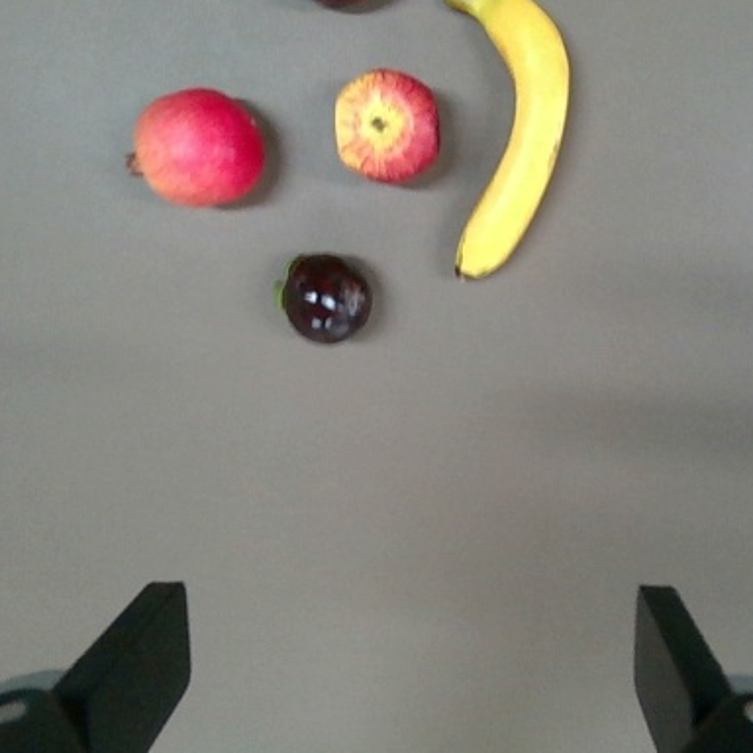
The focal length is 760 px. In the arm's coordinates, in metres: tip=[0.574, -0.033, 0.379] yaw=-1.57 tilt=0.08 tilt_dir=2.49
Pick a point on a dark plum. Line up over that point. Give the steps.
Dark plum: pixel (326, 297)
Spot straight below the gripper: (470, 344)
Error right in the image ≈ -0.091 m
Error up in the image ≈ 0.040 m
Image right, in the arm's axes = (cos(yaw), sin(yaw)) = (cos(-1.57), sin(-1.57)) = (0.001, -1.000)
Image up, in the arm's axes = (-sin(yaw), cos(yaw)) = (1.000, 0.001)
Move = error right * image right + error up * image up = -0.091 * (0.001, -1.000) + 0.040 * (1.000, 0.001) = (0.040, 0.091) m
Target = tip + move = (0.574, -0.033) + (0.040, 0.091) = (0.614, 0.058) m
Length of the move = sqrt(0.040^2 + 0.091^2) = 0.099 m
Lined up already (within 0.02 m)? 0.099 >= 0.02, so no
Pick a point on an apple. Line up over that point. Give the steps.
Apple: pixel (389, 126)
Spot straight below the gripper: (470, 344)
Error right in the image ≈ -0.044 m
Error up in the image ≈ 0.145 m
Image right, in the arm's axes = (cos(yaw), sin(yaw)) = (cos(-1.57), sin(-1.57)) = (0.001, -1.000)
Image up, in the arm's axes = (-sin(yaw), cos(yaw)) = (1.000, 0.001)
Move = error right * image right + error up * image up = -0.044 * (0.001, -1.000) + 0.145 * (1.000, 0.001) = (0.145, 0.044) m
Target = tip + move = (0.574, -0.033) + (0.145, 0.044) = (0.719, 0.011) m
Length of the move = sqrt(0.145^2 + 0.044^2) = 0.152 m
Lined up already (within 0.02 m)? 0.152 >= 0.02, so no
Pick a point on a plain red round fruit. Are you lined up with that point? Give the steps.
Plain red round fruit: pixel (200, 148)
Spot straight below the gripper: (470, 344)
Error right in the image ≈ -0.160 m
Error up in the image ≈ 0.135 m
Image right, in the arm's axes = (cos(yaw), sin(yaw)) = (cos(-1.57), sin(-1.57)) = (0.001, -1.000)
Image up, in the arm's axes = (-sin(yaw), cos(yaw)) = (1.000, 0.001)
Move = error right * image right + error up * image up = -0.160 * (0.001, -1.000) + 0.135 * (1.000, 0.001) = (0.135, 0.160) m
Target = tip + move = (0.574, -0.033) + (0.135, 0.160) = (0.709, 0.127) m
Length of the move = sqrt(0.135^2 + 0.160^2) = 0.209 m
Lined up (within 0.02 m)? 0.209 >= 0.02, so no
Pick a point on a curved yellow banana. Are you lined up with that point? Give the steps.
Curved yellow banana: pixel (516, 124)
Spot straight below the gripper: (470, 344)
Error right in the image ≈ 0.033 m
Error up in the image ≈ 0.147 m
Image right, in the arm's axes = (cos(yaw), sin(yaw)) = (cos(-1.57), sin(-1.57)) = (0.001, -1.000)
Image up, in the arm's axes = (-sin(yaw), cos(yaw)) = (1.000, 0.001)
Move = error right * image right + error up * image up = 0.033 * (0.001, -1.000) + 0.147 * (1.000, 0.001) = (0.147, -0.033) m
Target = tip + move = (0.574, -0.033) + (0.147, -0.033) = (0.721, -0.066) m
Length of the move = sqrt(0.147^2 + (-0.033)^2) = 0.151 m
Lined up (within 0.02 m)? 0.151 >= 0.02, so no
